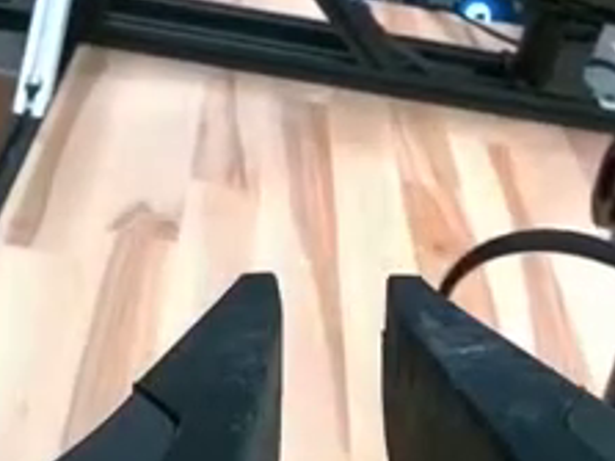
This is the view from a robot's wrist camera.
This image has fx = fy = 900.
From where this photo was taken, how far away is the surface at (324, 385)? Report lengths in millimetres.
429 millimetres
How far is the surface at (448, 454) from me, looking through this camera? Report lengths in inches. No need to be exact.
3 inches
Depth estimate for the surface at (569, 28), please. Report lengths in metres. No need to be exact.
0.67 metres
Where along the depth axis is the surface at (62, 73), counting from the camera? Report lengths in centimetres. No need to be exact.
61 centimetres
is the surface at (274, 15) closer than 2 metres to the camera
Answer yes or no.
yes
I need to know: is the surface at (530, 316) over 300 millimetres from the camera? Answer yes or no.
yes
